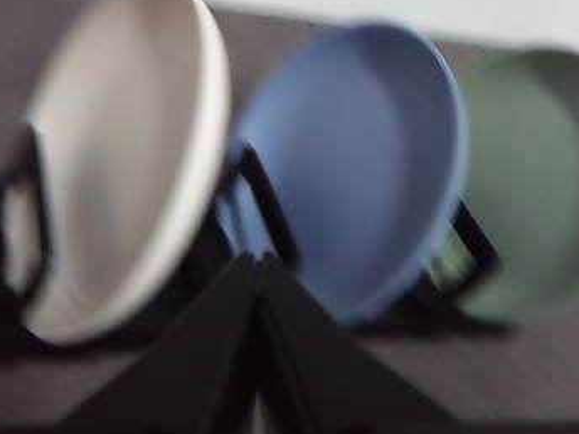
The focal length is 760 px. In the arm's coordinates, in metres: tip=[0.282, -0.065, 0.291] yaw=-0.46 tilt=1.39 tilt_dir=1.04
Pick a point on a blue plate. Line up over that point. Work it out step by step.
Blue plate: at (355, 123)
Going straight down, the gripper lands: below the picture
Gap right in the picture ≈ 0.117 m
Gap up in the picture ≈ 0.335 m
Picture right, in the arm's axes = (cos(yaw), sin(yaw)) = (cos(-0.46), sin(-0.46)) = (0.896, -0.444)
Picture up, in the arm's axes = (-sin(yaw), cos(yaw)) = (0.444, 0.896)
Move = gap right × picture right + gap up × picture up = 0.117 × (0.896, -0.444) + 0.335 × (0.444, 0.896) = (0.254, 0.248) m
Target = tip + move = (0.282, -0.065) + (0.254, 0.248) = (0.536, 0.183) m
Distance to move = √(0.254² + 0.248²) = 0.355 m
Already lined up (within 0.02 m)? 0.355 ≥ 0.02, so no
